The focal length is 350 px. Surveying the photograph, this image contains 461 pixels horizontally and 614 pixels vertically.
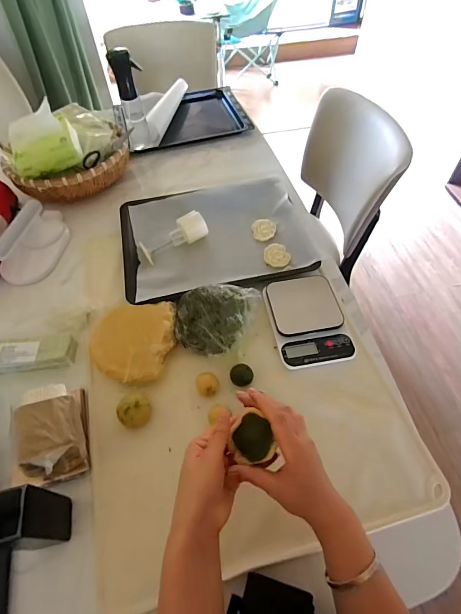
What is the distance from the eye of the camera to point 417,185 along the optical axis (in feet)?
6.417

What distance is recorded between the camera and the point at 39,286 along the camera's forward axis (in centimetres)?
74.1

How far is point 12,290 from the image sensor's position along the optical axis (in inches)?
29.09

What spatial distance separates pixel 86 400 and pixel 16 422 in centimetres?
11.8

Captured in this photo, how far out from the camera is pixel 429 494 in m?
0.487

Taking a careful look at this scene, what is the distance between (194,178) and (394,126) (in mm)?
531

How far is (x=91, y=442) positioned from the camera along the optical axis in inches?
21.24

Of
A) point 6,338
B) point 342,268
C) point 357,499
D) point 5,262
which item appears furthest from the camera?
point 342,268

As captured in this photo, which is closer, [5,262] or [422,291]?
[5,262]

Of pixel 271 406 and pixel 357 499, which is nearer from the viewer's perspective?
pixel 271 406

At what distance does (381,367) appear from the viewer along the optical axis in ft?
1.947

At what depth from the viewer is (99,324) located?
638mm

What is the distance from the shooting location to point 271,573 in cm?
44.2

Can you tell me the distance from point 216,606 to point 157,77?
1.772 metres

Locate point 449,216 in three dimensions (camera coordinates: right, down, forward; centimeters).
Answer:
(115.1, -47.7, 183.3)

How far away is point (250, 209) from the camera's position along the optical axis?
82.2 cm

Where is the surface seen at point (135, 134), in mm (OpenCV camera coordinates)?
(-265, -483, 980)

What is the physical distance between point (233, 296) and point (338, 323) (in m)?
0.192

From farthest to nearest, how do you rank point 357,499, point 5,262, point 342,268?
1. point 342,268
2. point 5,262
3. point 357,499

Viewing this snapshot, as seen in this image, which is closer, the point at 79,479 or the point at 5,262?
the point at 79,479

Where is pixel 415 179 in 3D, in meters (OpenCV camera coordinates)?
(1.052, -0.724, 1.988)

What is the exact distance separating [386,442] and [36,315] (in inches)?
25.59

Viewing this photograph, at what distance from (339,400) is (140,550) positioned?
35.7 centimetres
